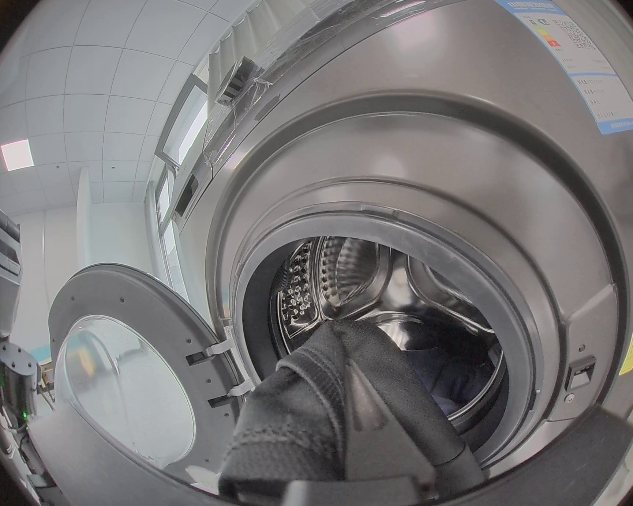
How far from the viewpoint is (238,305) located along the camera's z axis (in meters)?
0.22

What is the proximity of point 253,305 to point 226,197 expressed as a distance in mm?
136

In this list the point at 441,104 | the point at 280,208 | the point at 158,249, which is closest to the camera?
the point at 441,104

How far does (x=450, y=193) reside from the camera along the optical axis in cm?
8.5

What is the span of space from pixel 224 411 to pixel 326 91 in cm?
40.2

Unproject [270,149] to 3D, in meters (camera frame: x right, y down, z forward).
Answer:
(-0.040, -0.089, 0.150)

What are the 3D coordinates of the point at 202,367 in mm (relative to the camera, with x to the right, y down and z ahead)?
(-170, 167, 229)

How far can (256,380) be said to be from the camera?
24.1 centimetres

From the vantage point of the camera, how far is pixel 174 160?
2224 millimetres

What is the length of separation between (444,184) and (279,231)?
124 millimetres

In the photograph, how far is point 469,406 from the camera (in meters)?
0.14

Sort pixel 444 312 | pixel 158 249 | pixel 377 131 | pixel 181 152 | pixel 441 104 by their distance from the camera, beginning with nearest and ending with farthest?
1. pixel 441 104
2. pixel 377 131
3. pixel 444 312
4. pixel 181 152
5. pixel 158 249

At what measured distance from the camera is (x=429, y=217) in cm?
9.4

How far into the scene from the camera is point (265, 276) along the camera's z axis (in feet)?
0.73

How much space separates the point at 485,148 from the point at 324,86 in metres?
0.11

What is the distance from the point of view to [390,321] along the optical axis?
41.1 centimetres

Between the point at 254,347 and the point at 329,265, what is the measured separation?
0.31 meters

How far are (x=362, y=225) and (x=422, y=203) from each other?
0.124ft

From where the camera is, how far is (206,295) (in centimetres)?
28.2

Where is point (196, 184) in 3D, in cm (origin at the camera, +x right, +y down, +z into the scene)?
(-17.1, -9.8, 23.8)

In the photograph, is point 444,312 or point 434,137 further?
point 444,312

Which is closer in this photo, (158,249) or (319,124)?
(319,124)

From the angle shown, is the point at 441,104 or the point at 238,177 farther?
the point at 238,177
